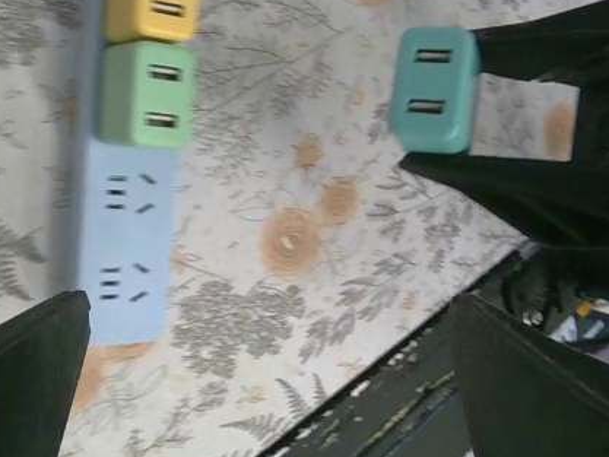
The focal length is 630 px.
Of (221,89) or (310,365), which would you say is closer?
(221,89)

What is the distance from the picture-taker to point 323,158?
377mm

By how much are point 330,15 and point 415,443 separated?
30.1 centimetres

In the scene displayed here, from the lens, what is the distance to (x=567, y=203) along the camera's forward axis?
8.63 inches

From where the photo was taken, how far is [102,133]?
0.256 meters

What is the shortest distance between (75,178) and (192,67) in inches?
3.22

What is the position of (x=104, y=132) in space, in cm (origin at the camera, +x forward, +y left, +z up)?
(25.6, 8.3, 4.0)

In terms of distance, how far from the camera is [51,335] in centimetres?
12.4

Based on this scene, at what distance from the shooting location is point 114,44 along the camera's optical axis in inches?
10.01

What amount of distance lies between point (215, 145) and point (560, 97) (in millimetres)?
303

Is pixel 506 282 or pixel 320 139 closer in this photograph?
pixel 320 139

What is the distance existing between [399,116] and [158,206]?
0.418 feet

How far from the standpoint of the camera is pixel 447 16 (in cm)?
41.7

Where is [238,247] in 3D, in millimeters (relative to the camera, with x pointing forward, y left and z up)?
(353, 37, -11)

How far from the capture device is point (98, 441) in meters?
0.322

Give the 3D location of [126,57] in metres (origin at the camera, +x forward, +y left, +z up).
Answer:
(0.236, 0.068, 0.065)

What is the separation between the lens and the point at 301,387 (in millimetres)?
394

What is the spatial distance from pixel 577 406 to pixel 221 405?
11.72 inches

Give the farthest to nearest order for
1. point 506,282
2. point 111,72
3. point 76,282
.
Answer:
1. point 506,282
2. point 76,282
3. point 111,72

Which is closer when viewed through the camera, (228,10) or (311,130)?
(228,10)

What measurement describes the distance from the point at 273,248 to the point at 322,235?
0.035m

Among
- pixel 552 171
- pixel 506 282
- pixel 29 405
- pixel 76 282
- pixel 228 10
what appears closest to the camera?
pixel 29 405

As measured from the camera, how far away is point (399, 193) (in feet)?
1.367
